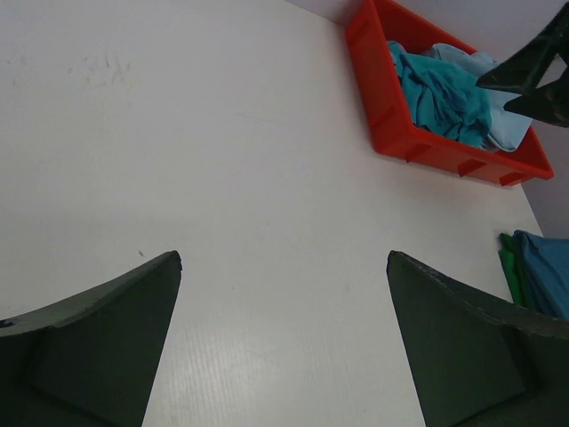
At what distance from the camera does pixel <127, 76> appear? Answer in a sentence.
It's roughly 36.1 centimeters from the lens.
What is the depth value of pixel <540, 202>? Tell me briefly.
About 77.3 centimeters from the camera.
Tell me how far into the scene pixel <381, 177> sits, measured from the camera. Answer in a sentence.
The camera is 51.4 centimeters from pixel <381, 177>.
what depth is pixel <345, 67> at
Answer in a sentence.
That's 57.6 centimeters.
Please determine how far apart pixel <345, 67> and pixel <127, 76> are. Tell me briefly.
Somewhere around 35.9 centimeters.
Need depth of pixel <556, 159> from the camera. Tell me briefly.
Roughly 75.6 centimeters from the viewpoint.
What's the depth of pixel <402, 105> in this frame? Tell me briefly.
Roughly 47.5 centimeters.
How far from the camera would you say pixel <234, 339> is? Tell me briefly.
Maybe 31.4 centimeters.
